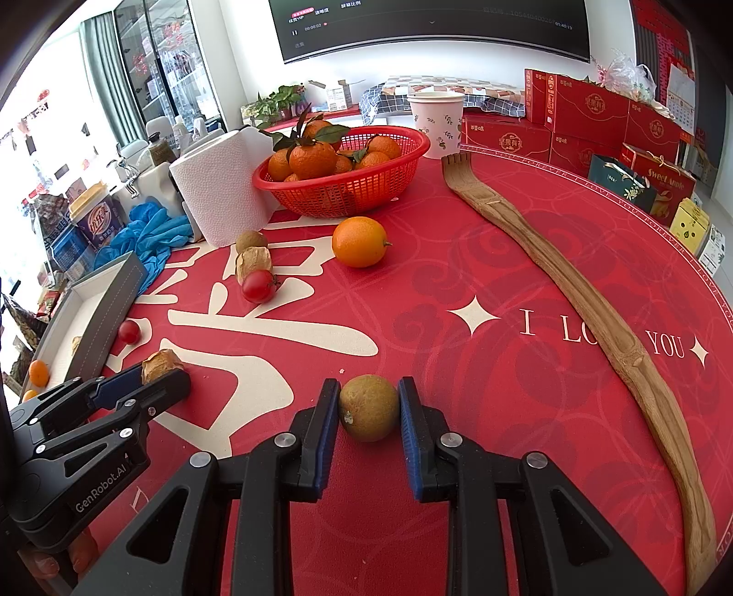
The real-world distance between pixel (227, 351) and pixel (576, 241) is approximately 27 cm.
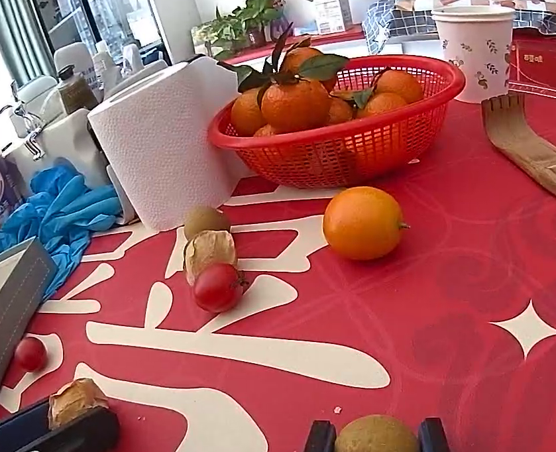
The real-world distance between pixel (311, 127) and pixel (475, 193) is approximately 10 cm.
